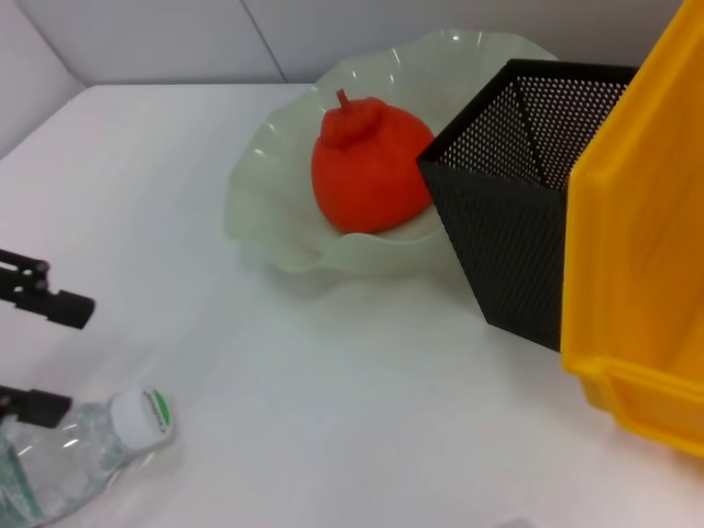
The span of the cap from edge to edge is 1.2in.
From the camera's viewpoint, the farther of the cap and the fruit plate is the fruit plate.
